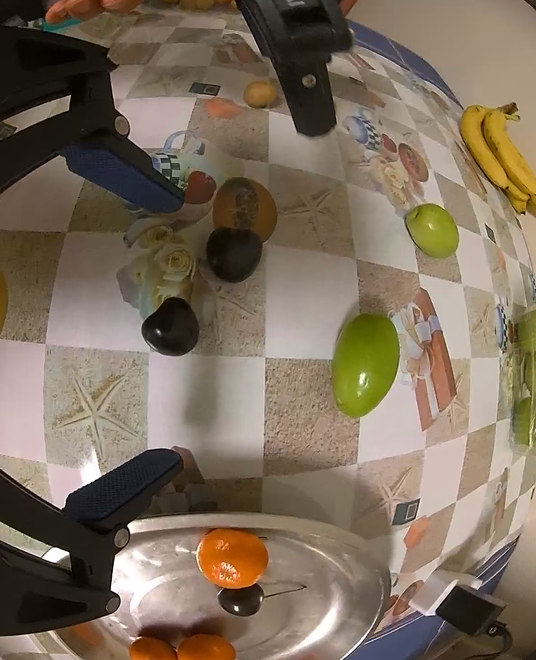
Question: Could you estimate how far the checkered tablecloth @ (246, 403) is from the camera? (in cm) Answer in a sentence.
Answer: The distance from the camera to the checkered tablecloth @ (246, 403) is 14.5 centimeters.

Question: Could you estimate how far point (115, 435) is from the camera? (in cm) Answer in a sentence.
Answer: Seen from the camera, point (115, 435) lies at a depth of 12.2 centimeters.

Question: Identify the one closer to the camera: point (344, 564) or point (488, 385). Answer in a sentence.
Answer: Of point (344, 564) and point (488, 385), the one in front from the camera's view is point (344, 564).

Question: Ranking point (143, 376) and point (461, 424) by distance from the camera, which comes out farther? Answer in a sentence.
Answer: Of point (143, 376) and point (461, 424), the more remote from the camera is point (461, 424).

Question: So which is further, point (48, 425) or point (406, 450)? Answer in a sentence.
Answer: Between point (48, 425) and point (406, 450), the object deeper in the scene is point (406, 450).

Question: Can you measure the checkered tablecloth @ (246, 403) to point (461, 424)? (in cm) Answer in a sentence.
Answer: The straight-line distance between the checkered tablecloth @ (246, 403) and point (461, 424) is 18.6 centimeters.

